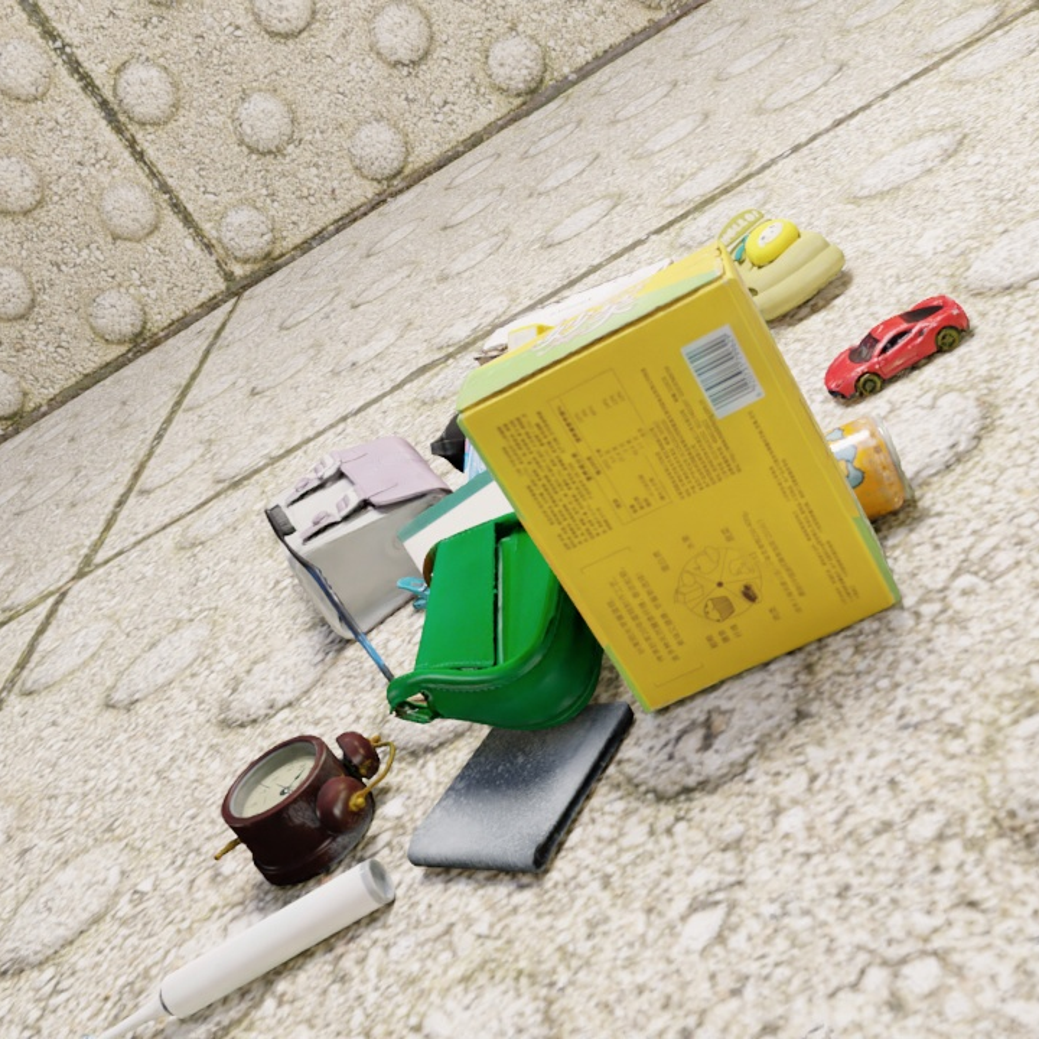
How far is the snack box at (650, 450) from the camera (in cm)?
70.5
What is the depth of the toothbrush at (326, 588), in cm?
97.8
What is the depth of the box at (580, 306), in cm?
103.8
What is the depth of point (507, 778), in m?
0.73
